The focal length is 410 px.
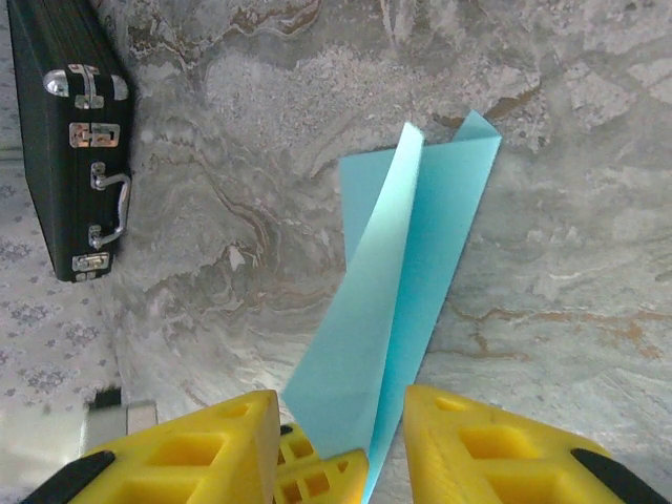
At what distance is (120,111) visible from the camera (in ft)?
1.245

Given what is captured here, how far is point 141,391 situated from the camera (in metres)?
0.594

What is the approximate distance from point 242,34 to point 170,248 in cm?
22.4

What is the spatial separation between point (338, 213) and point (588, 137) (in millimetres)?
116

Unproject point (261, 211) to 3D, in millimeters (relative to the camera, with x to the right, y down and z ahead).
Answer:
(-48, -26, 260)

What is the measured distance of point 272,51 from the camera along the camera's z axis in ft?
0.730

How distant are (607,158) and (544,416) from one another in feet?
0.300

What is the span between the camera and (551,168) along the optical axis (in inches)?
5.10

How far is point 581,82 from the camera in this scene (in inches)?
4.69

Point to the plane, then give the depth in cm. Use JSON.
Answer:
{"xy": [425, 253], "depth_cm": 17.0}

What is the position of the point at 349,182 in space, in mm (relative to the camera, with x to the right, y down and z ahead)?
(6, -34, 198)

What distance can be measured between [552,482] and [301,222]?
18.8cm

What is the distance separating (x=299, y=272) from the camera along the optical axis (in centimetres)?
24.2

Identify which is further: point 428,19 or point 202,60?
point 202,60

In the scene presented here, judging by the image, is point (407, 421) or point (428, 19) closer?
point (407, 421)

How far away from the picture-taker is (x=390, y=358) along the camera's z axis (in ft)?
0.635

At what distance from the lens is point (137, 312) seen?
1.735 feet

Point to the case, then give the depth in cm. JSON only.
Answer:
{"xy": [63, 138], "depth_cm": 37.0}

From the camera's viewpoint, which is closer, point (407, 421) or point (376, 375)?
point (407, 421)
